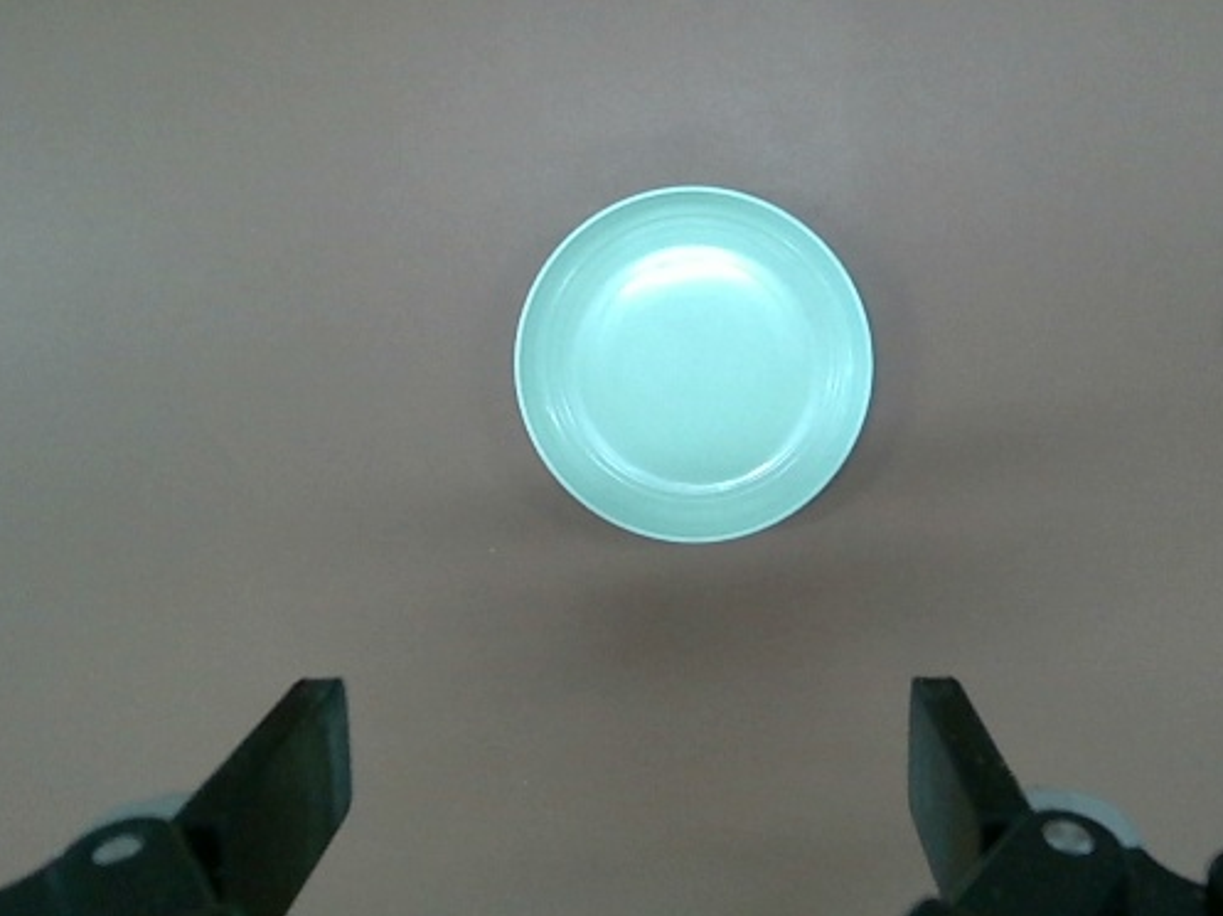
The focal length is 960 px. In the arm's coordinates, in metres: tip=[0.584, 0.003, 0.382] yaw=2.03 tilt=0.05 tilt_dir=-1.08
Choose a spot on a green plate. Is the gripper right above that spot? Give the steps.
Green plate: pixel (692, 363)
Going straight down, the gripper lands at: (707, 387)
Error right in the picture ~ -0.008 m
Error up in the picture ~ 0.014 m
Picture right, in the arm's axes = (cos(yaw), sin(yaw)) = (cos(2.03), sin(2.03)) = (-0.443, 0.896)
Picture up, in the arm's axes = (-sin(yaw), cos(yaw)) = (-0.896, -0.443)
Move = error right * picture right + error up * picture up = -0.008 * (-0.443, 0.896) + 0.014 * (-0.896, -0.443) = (-0.009, -0.013) m
Target = tip + move = (0.584, 0.003) + (-0.009, -0.013) = (0.575, -0.010) m
Length of the move = sqrt((-0.009)**2 + (-0.013)**2) = 0.016 m
Lined up (within 0.02 m)? 0.016 < 0.02, so yes
